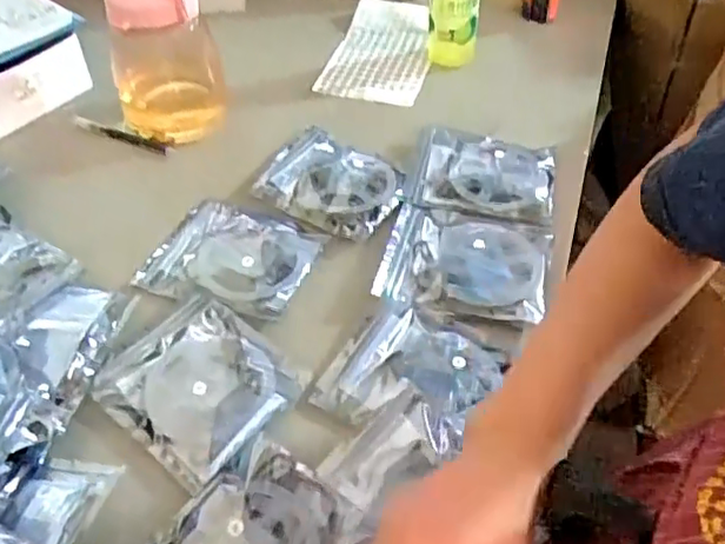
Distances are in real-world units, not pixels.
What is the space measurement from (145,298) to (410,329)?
234 millimetres

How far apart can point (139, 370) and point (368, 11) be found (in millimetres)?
637

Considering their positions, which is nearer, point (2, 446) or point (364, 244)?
point (2, 446)

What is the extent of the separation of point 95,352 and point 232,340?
0.367 feet

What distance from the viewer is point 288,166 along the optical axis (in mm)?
711

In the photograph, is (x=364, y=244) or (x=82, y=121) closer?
(x=364, y=244)

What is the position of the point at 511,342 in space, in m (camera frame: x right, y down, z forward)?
(0.121, 0.057, 0.557)

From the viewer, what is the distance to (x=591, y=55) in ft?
3.241

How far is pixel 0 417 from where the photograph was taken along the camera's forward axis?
1.593 feet

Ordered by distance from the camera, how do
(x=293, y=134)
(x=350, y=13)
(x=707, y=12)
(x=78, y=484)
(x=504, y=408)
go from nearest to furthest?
(x=504, y=408) → (x=78, y=484) → (x=293, y=134) → (x=707, y=12) → (x=350, y=13)

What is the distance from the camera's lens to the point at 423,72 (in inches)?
34.45

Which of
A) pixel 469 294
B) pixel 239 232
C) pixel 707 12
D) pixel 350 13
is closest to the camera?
pixel 469 294

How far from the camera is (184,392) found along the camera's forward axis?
53.6 cm

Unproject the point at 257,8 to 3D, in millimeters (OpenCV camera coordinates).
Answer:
(-155, -387, 1004)

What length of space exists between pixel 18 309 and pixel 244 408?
8.16 inches

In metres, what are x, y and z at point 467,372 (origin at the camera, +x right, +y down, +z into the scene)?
(0.084, 0.080, 0.542)

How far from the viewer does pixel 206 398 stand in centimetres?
52.8

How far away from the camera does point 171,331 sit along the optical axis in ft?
1.872

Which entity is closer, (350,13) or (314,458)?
(314,458)

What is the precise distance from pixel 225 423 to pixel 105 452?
9.1 centimetres

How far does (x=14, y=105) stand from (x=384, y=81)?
0.429 m

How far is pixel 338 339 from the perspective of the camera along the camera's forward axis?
0.577 meters

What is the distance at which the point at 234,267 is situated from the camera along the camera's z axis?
24.23 inches
